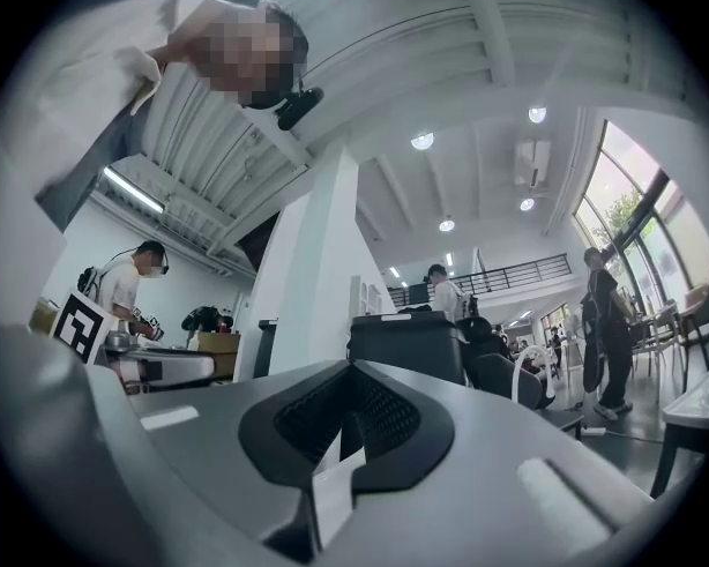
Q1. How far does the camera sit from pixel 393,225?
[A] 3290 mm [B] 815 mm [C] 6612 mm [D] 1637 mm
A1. [C] 6612 mm

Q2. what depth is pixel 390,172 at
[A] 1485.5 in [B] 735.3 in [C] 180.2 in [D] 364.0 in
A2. [C] 180.2 in

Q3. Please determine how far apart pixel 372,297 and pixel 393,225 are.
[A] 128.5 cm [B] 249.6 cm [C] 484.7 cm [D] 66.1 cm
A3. [C] 484.7 cm

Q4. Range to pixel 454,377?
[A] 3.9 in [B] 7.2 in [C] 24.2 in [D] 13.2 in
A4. [C] 24.2 in

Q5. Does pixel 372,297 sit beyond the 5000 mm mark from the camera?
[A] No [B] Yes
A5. [A] No

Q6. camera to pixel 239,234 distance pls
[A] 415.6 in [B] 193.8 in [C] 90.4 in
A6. [C] 90.4 in

